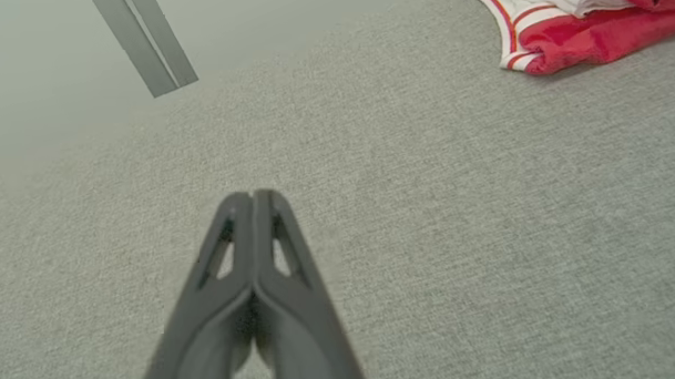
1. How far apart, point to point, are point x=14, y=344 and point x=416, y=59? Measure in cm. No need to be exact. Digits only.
29
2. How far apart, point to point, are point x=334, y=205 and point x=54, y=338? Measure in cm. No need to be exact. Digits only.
16
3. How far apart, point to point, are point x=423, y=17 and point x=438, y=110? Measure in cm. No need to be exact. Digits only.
13
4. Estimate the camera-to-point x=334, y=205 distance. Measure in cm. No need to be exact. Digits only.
28
